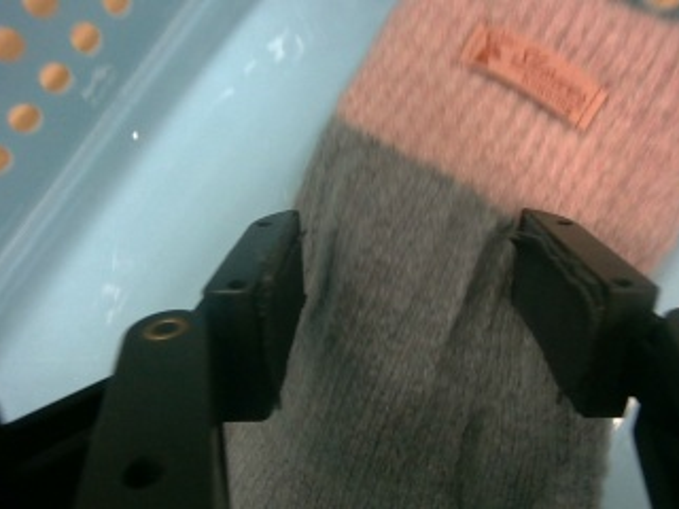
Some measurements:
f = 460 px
With the gripper fingers opening to 3 cm, is the small orange-brown label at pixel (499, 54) too wide to fit between them?
Answer:
no
The small orange-brown label doesn't move. Which direction in the frame, up or down, does the knitted sock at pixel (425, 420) have to travel to reach it?
Answer:
up
In which horizontal direction must the small orange-brown label be translated to be centred in the frame?
Answer:
left
